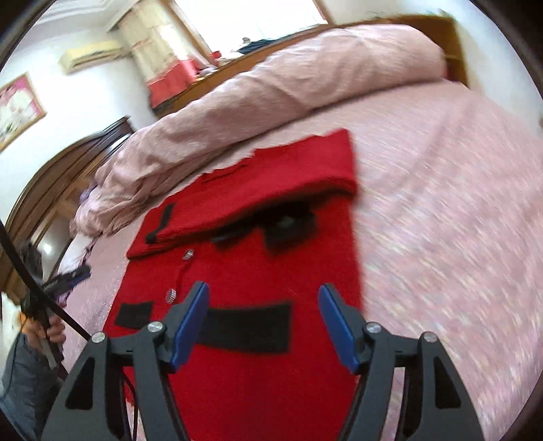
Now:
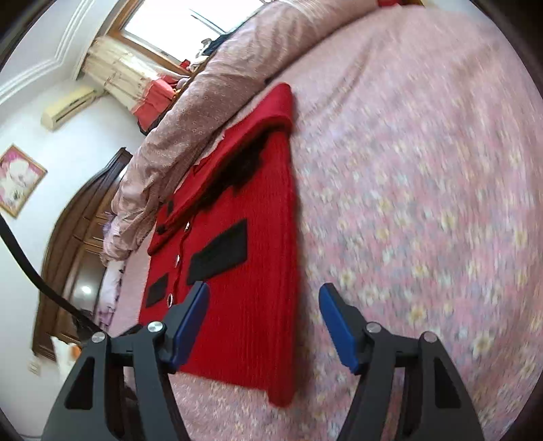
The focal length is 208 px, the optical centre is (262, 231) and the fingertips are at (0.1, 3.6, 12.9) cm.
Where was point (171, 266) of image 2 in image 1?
[161, 297]
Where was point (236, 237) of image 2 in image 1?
[273, 320]
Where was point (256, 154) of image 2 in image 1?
[310, 212]
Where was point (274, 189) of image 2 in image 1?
[333, 276]
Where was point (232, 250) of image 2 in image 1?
[266, 334]
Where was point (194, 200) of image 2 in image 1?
[205, 229]
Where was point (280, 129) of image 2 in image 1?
[343, 193]
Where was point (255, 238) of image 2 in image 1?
[302, 334]
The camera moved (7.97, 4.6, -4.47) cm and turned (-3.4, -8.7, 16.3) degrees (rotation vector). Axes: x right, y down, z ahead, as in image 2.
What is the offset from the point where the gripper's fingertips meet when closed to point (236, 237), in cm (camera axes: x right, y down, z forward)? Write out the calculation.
Match in image 1: (273, 320)
Lens distortion: small
Corrected for the turn = (273, 320) rotated by (3.4, 8.7, -16.3) degrees = (327, 297)
Disparity in x = 327 - 236 = 91 px
Pixels from centre = 327 - 262 = 65 px
Depth = (focal length * move right - pixels from centre * move ahead) / disparity = (208 * 7.97 - 65 * (-4.47)) / 91 = (1657.76 - (-290.55)) / 91 = 1948.31 / 91 = 21.4 cm
Right of the camera = (x - centre x) * depth / focal length = (236 - 262) * 21.4 / 208 = -2.7 cm
Down from the camera = (y - centre y) * depth / focal length = (237 - 231) * 21.4 / 208 = 0.6 cm
Offset = (right, down, depth) - fingertips = (-2.7, 0.6, 21.4) - (0.1, 3.6, 12.9) = (-2.8, -3.0, 8.5) cm
Would the fingertips close on that exact spot? no
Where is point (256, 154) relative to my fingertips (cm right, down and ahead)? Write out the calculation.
Match in image 1: (310, 212)
Lens distortion: small
Corrected for the turn = (310, 212) rotated by (3.4, 8.7, -16.3) degrees = (335, 180)
Disparity in x = 335 - 256 = 79 px
Pixels from centre = 335 - 262 = 73 px
Depth = (focal length * move right - pixels from centre * move ahead) / disparity = (208 * 7.97 - 73 * (-4.47)) / 79 = (1657.76 - (-326.31)) / 79 = 1984.07 / 79 = 25.1 cm
Right of the camera ~ -0.7 cm
Down from the camera ~ -9.8 cm
Offset = (right, down, depth) - fingertips = (-0.7, -9.8, 25.1) - (0.1, 3.6, 12.9) = (-0.8, -13.4, 12.2) cm
Would the fingertips close on that exact spot? no
